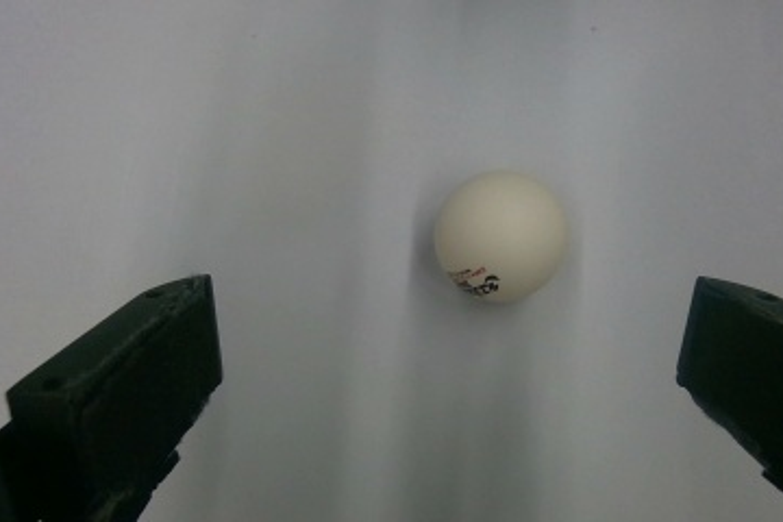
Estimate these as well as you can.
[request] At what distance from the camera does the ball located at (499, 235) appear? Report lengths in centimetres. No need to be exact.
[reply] Its depth is about 13 cm.
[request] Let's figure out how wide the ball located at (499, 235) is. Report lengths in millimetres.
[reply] I'd say 37 mm.
